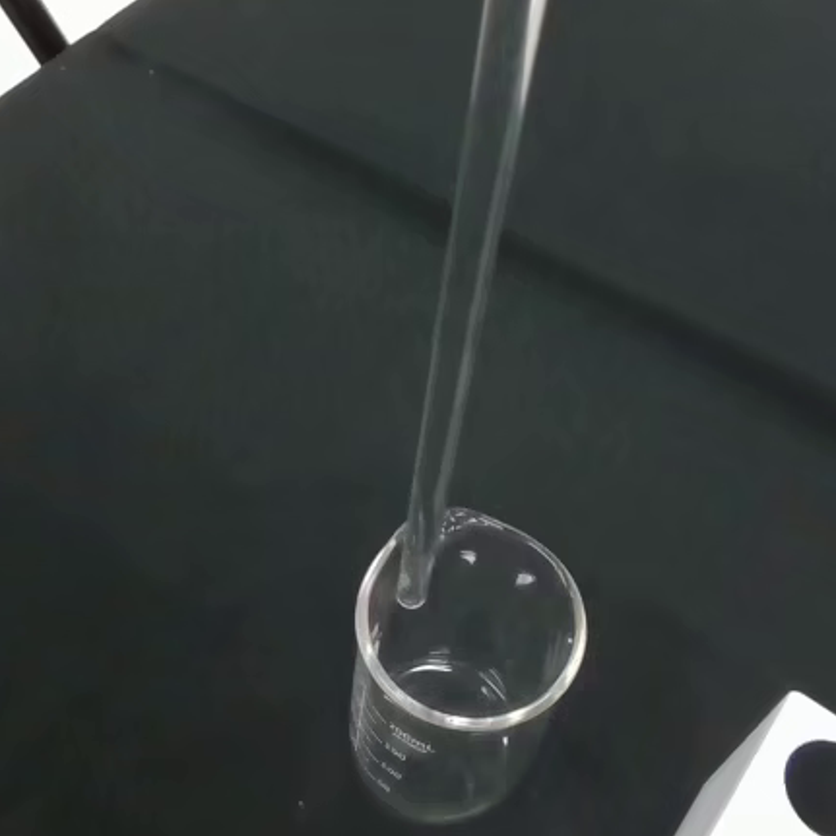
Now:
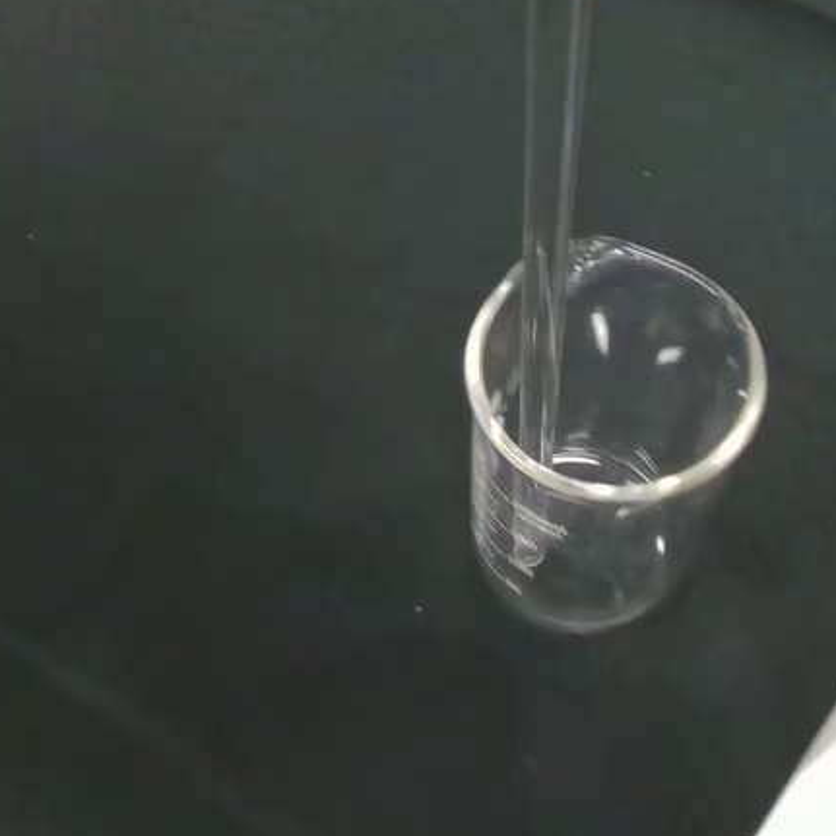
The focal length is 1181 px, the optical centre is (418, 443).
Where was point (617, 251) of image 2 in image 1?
[473, 519]
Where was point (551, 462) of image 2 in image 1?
[417, 680]
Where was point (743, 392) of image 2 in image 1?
[571, 640]
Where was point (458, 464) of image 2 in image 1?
[342, 678]
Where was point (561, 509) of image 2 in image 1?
[424, 731]
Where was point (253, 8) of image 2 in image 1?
[171, 261]
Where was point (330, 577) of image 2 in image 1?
[225, 773]
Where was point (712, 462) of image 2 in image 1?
[545, 699]
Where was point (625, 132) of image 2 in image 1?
[482, 387]
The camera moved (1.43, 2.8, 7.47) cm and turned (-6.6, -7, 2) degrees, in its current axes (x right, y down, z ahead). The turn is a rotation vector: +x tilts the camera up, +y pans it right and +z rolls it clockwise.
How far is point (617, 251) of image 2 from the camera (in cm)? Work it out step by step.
In image 1: (473, 519)
Lens distortion: small
Corrected for the turn = (473, 519) rotated by (6.6, 7, -2) degrees = (619, 378)
Shift in y = 378 - 251 = 127 px
Pixels from centre = 378 - 443 = -65 px
Depth = (focal length * move down - pixels from centre * move ahead) / shift = (1181 * 2.8 - (-65) * 7.47) / 127 = (3306.8 - (-485.55)) / 127 = 3792.35 / 127 = 29.9 cm
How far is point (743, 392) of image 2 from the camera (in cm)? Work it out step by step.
In image 1: (571, 640)
Lens distortion: small
Corrected for the turn = (571, 640) rotated by (6.6, 7, -2) degrees = (723, 497)
Shift in y = 497 - 392 = 105 px
Pixels from centre = 497 - 443 = 54 px
Depth = (focal length * move down - pixels from centre * move ahead) / shift = (1181 * 2.8 - 54 * 7.47) / 105 = (3306.8 - 403.38) / 105 = 2903.42 / 105 = 27.7 cm
